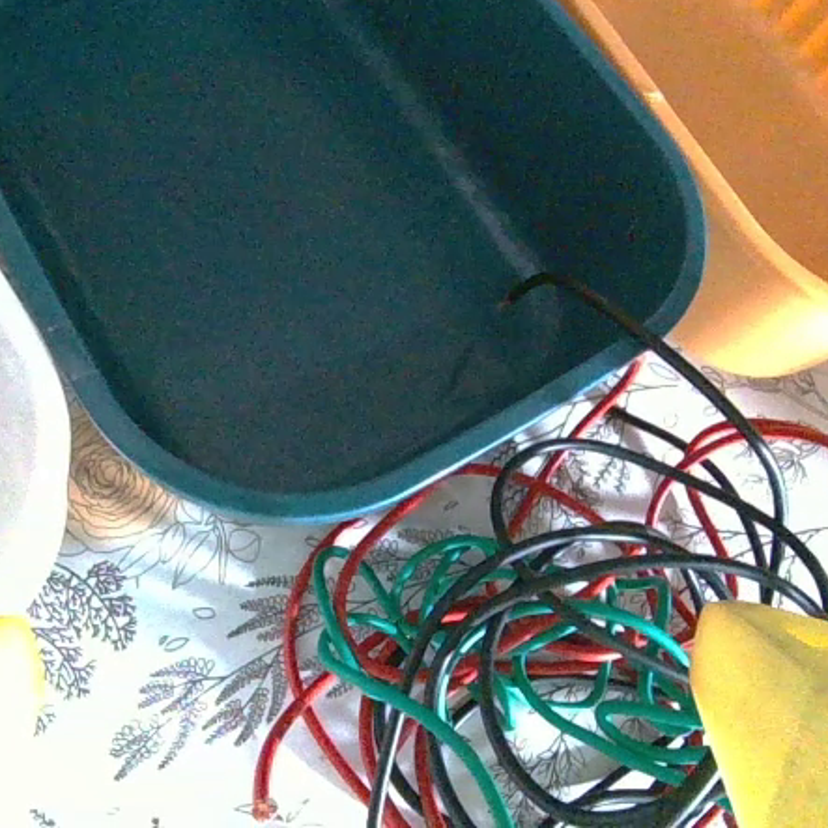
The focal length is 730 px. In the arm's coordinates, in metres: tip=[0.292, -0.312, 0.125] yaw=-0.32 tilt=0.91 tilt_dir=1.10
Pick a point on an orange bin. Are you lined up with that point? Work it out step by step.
Orange bin: at (782, 51)
Where the gripper would land if it went straight down: (287, 684)
Gap right in the picture ≈ 0.204 m
Gap up in the picture ≈ 0.252 m
Picture right, in the arm's axes = (cos(yaw), sin(yaw)) = (cos(-0.32), sin(-0.32)) = (0.949, -0.315)
Picture up, in the arm's axes = (-sin(yaw), cos(yaw)) = (0.315, 0.949)
Move = gap right × picture right + gap up × picture up = 0.204 × (0.949, -0.315) + 0.252 × (0.315, 0.949) = (0.273, 0.175) m
New position = tip + move = (0.292, -0.312) + (0.273, 0.175) = (0.565, -0.137) m
Distance to move = √(0.273² + 0.175²) = 0.324 m
Lined up (within 0.02 m)? 0.324 ≥ 0.02, so no
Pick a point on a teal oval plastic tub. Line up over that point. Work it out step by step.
Teal oval plastic tub: at (266, 165)
Where the gripper would land if it went straight down: (287, 684)
Gap right in the picture ≈ -0.013 m
Gap up in the picture ≈ 0.163 m
Picture right, in the arm's axes = (cos(yaw), sin(yaw)) = (cos(-0.32), sin(-0.32)) = (0.949, -0.315)
Picture up, in the arm's axes = (-sin(yaw), cos(yaw)) = (0.315, 0.949)
Move = gap right × picture right + gap up × picture up = -0.013 × (0.949, -0.315) + 0.163 × (0.315, 0.949) = (0.039, 0.159) m
New position = tip + move = (0.292, -0.312) + (0.039, 0.159) = (0.331, -0.153) m
Distance to move = √(0.039² + 0.159²) = 0.164 m
Lined up before the move (within 0.02 m)? 0.164 ≥ 0.02, so no
